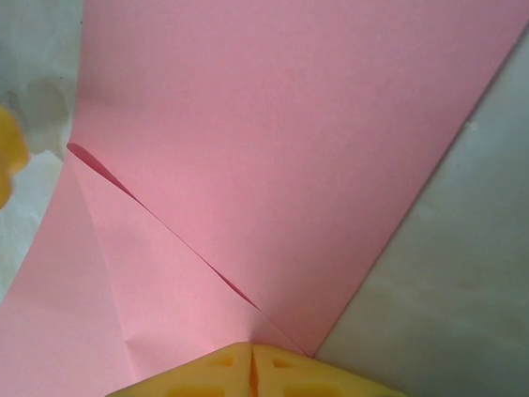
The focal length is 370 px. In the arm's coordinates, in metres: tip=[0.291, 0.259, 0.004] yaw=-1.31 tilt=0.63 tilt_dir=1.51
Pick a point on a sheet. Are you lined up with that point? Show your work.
Sheet: pixel (264, 132)
Where the gripper would land if it went straight down: (258, 360)
Offset right in the picture ≈ 0.005 m
Offset up in the picture ≈ 0.056 m
Picture right, in the arm's axes = (cos(yaw), sin(yaw)) = (cos(-1.31), sin(-1.31)) = (0.258, -0.966)
Picture up, in the arm's axes = (-sin(yaw), cos(yaw)) = (0.966, 0.258)
Move = offset right × picture right + offset up × picture up = 0.005 × (0.258, -0.966) + 0.056 × (0.966, 0.258) = (0.055, 0.010) m
Target = tip + move = (0.291, 0.259) + (0.055, 0.010) = (0.346, 0.269) m
Length of the move = √(0.055² + 0.010²) = 0.056 m
Lined up (within 0.02 m)? 0.056 ≥ 0.02, so no
